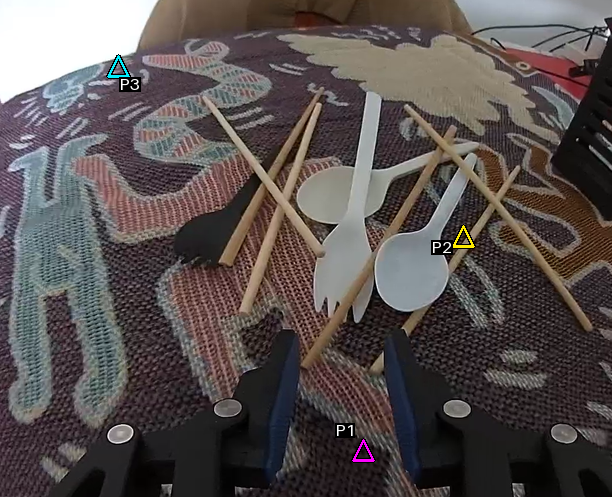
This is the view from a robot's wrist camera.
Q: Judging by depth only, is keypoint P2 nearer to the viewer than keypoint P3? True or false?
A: True.
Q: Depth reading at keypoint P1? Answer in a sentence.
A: Looking through the camera, keypoint P1 is about 11.7 cm away.
